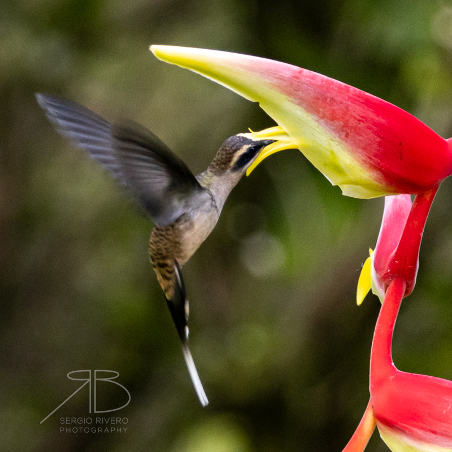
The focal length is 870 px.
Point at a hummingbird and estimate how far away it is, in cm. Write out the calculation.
Pixel: (160, 192)
Edge pixels: (74, 102), (205, 405)
Span in pixels = sqrt((205 - 74)^2 + (405 - 102)^2) = 330 px
Actual span: about 15.0 cm
Depth = focal length * actual span / span in pixels = 870 * 15.0 / 330 = 39.5 cm
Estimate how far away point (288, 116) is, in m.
0.312
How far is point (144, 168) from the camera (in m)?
0.384
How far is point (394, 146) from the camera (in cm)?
31.5
